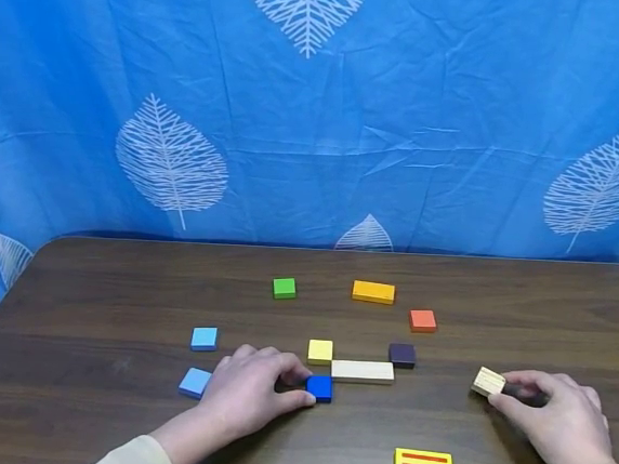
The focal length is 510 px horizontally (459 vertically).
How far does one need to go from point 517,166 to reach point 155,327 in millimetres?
544

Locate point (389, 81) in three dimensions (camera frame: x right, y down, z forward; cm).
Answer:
(9.8, -20.7, 61.2)

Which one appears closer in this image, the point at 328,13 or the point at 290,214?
the point at 328,13

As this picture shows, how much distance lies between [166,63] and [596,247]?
0.72 metres

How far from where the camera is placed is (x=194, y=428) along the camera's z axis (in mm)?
481

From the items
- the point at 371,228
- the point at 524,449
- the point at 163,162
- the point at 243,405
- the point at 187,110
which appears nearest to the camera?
the point at 243,405

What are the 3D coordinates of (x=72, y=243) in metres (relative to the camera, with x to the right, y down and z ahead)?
(-0.361, 0.018, 0.774)

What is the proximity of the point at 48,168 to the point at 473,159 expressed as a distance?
24.70 inches

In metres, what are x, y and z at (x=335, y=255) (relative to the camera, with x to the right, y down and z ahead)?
(0.041, 0.040, 0.793)

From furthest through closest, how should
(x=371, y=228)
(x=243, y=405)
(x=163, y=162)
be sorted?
(x=371, y=228), (x=163, y=162), (x=243, y=405)

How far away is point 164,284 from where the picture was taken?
0.73 metres

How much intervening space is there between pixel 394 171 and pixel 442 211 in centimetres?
11.8

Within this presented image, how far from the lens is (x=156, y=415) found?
1.973 ft

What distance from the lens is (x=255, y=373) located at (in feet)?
1.81

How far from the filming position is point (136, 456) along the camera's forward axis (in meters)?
0.44

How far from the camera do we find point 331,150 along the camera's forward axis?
68.7 cm

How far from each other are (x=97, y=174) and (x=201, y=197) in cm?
16.7

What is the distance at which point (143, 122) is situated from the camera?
2.172 ft

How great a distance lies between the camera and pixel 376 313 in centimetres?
71.8

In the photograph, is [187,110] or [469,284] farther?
[469,284]

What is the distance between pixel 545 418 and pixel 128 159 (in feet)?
2.04

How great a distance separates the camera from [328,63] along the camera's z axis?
589 mm

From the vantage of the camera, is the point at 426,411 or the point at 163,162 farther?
the point at 163,162
